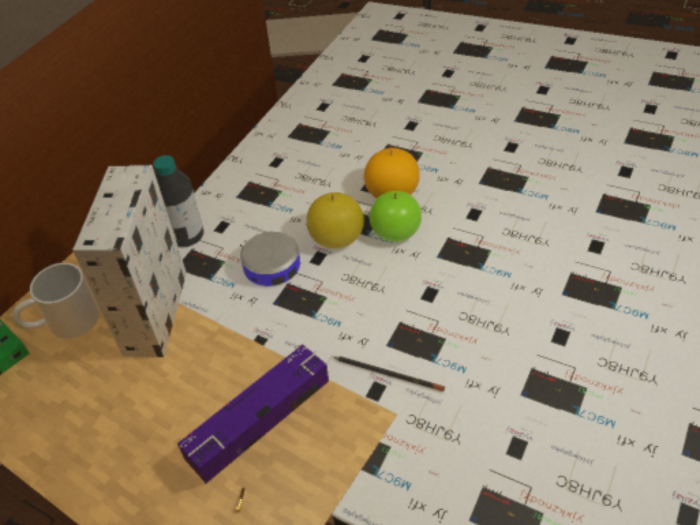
The point at <279, 281> sits one hundred two centimetres from the camera.
The pen at <390, 372> appears at a camera distance of ninety-one centimetres.
Between the can at <270, 258> and the box at <253, 413>, the one that lies farther from the camera is the can.
